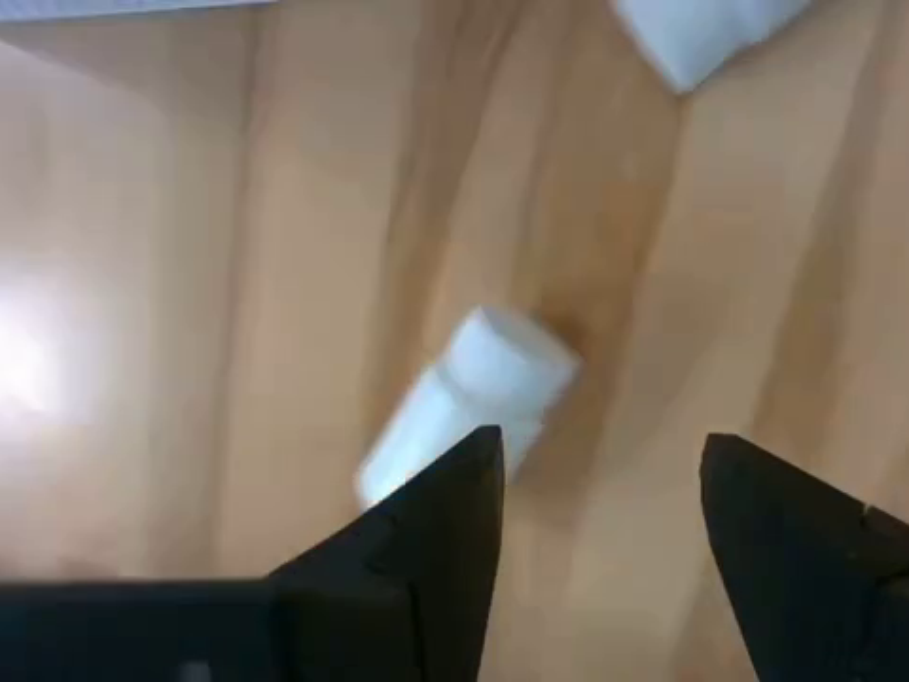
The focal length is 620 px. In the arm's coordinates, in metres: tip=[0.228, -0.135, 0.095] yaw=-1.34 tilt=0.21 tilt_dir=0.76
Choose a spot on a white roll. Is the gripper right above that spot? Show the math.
White roll: pixel (470, 394)
Going straight down, the gripper lands at: (610, 355)
Offset right in the image ≈ -0.039 m
Offset up in the image ≈ -0.005 m
Image right, in the arm's axes = (cos(yaw), sin(yaw)) = (cos(-1.34), sin(-1.34)) = (0.229, -0.973)
Image up, in the arm's axes = (-sin(yaw), cos(yaw)) = (0.973, 0.229)
Move = offset right × image right + offset up × image up = -0.039 × (0.229, -0.973) + (-0.005) × (0.973, 0.229) = (-0.014, 0.037) m
Goal = tip + move = (0.228, -0.135) + (-0.014, 0.037) = (0.214, -0.098) m
Length of the move = √((-0.014)² + 0.037²) = 0.040 m
Lined up (within 0.02 m)? 0.040 ≥ 0.02, so no
